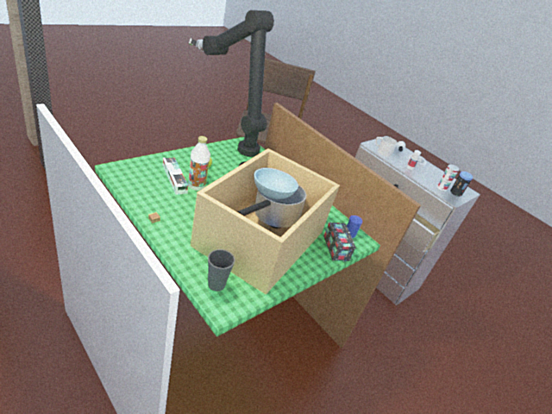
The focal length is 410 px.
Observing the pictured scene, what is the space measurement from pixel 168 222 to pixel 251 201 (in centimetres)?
33.4

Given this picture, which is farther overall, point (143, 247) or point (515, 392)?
point (515, 392)

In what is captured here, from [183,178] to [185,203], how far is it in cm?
10.6

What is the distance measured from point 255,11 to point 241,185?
68.9 centimetres

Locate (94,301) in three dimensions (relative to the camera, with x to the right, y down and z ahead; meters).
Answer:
(-0.627, 0.326, 1.423)

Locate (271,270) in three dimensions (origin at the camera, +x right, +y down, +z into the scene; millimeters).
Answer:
(-14, 184, 1198)

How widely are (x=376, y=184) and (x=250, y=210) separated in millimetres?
650

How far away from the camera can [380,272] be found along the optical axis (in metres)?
1.781

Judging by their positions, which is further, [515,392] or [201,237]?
[515,392]

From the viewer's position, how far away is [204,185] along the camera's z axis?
1.602 m

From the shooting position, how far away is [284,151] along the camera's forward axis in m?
2.053

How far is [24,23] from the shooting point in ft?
7.032

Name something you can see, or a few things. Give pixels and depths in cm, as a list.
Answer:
- pot (278, 210): 136.5 cm
- bottle (199, 165): 152.0 cm
- box (339, 241): 141.8 cm
- cylinder (354, 225): 153.1 cm

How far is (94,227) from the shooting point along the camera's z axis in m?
1.173

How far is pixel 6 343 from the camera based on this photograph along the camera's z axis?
1758 mm

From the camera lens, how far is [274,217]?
4.535 ft

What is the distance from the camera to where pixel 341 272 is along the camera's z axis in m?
1.970

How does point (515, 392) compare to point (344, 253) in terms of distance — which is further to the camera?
point (515, 392)
